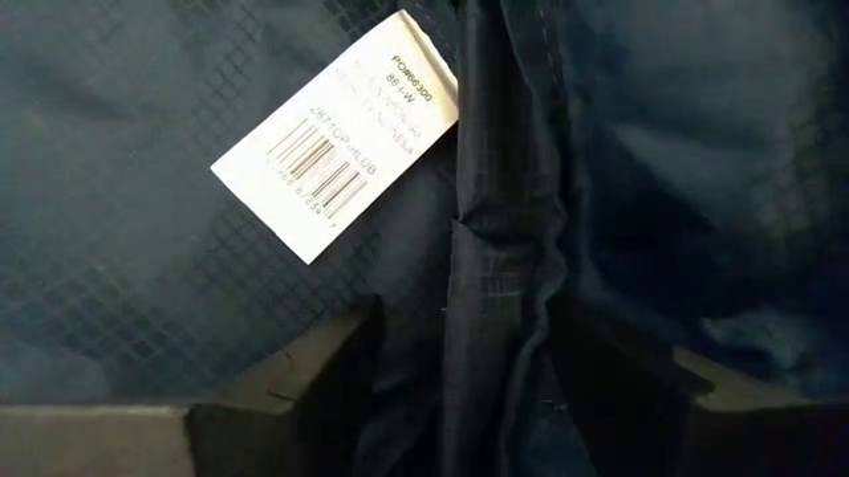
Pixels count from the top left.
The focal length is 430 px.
(1) Quick one: lateral offset from the jaws to the white label at 320,159? Roughly is fine.
Solution: left: 35 millimeters
(2) Could you estimate how far the white label at 320,159 is from the camera? Roughly is fine.
Solution: 99 millimeters
(3) Before grasping, in my camera's picture, do I need to go up or down to point straight at the white label at 320,159?
Solution: up
